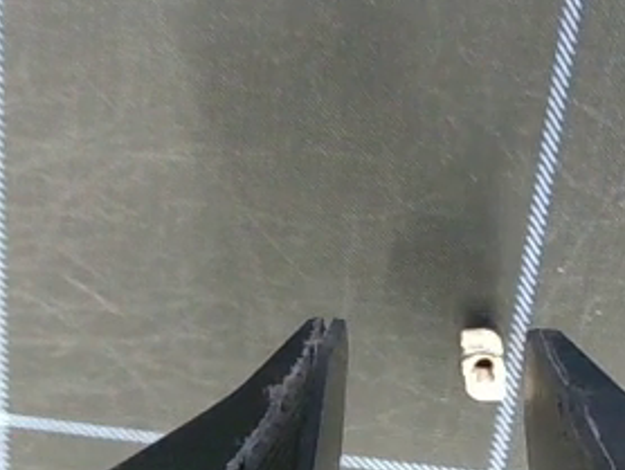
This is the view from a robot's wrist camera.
[INFO] point (x=315, y=444) distance from the grid mat near (x=183, y=39): 8.6 cm
[INFO] the grid mat near (x=183, y=39) depth estimate: 16.7 cm
[INFO] Distance (point (x=131, y=333), point (x=180, y=412)): 2.0 cm
[INFO] farther from lens, point (x=315, y=444) or point (x=486, y=437): point (x=486, y=437)
[INFO] sensor-to-point (x=131, y=333) distance: 18.6 cm
[INFO] distance from point (x=138, y=423) to point (x=486, y=437): 7.3 cm
[INFO] camera-to-point (x=64, y=241) distance: 18.2 cm
